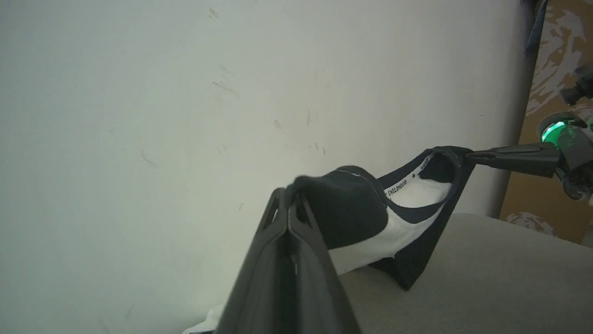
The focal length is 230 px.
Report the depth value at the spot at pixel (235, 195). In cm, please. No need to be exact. About 39 centimeters
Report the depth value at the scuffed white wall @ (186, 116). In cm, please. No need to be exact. About 32 centimeters
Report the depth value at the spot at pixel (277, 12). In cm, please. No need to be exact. About 35 centimeters
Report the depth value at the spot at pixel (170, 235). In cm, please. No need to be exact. About 35 centimeters
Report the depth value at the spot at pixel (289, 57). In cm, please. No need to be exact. About 38 centimeters
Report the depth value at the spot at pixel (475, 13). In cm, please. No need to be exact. About 61 centimeters
